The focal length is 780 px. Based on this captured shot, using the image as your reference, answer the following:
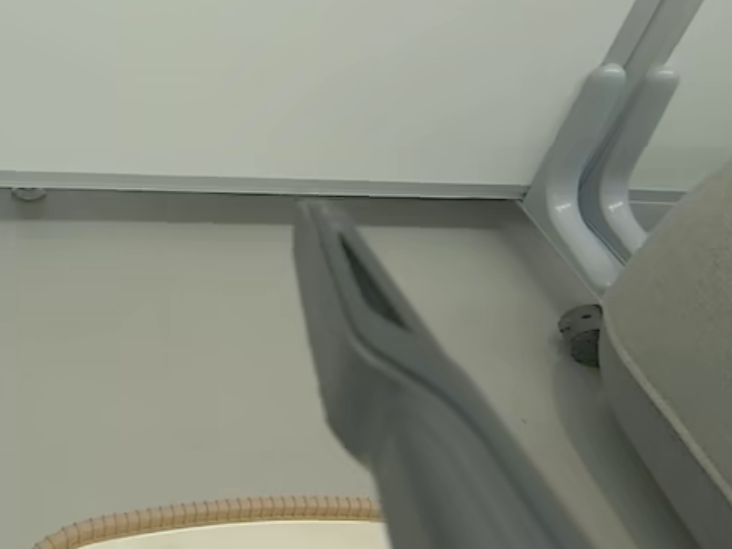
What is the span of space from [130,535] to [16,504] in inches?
7.17

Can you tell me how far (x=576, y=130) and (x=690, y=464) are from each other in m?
0.37

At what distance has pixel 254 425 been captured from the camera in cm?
68.1

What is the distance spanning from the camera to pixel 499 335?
86.9cm

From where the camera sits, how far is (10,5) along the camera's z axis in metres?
0.58

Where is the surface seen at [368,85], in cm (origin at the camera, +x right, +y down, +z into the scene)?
(0.5, -18.4, 77.7)

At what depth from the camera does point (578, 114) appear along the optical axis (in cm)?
89.2

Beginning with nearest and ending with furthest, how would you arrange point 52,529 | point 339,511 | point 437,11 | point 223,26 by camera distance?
1. point 339,511
2. point 52,529
3. point 223,26
4. point 437,11

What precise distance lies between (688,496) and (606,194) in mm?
381

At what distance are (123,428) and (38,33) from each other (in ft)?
1.14

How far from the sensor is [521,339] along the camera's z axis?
34.50 inches

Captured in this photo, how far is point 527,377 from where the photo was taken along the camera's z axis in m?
0.84

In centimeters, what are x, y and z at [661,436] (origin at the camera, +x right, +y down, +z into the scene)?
(21.7, 12.1, 69.9)

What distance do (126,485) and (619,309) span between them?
43.0cm

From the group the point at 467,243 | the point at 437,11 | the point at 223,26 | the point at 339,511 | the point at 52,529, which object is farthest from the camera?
the point at 467,243

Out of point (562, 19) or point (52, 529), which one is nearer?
point (52, 529)

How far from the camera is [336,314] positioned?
0.304 ft

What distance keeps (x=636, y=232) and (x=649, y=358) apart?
0.30 meters

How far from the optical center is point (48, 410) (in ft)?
2.01

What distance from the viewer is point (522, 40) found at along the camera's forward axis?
80.8 cm

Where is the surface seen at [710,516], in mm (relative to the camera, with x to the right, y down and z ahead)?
(238, 171, 668)

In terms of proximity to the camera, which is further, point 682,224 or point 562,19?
point 562,19

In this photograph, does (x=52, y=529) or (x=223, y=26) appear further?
(x=223, y=26)
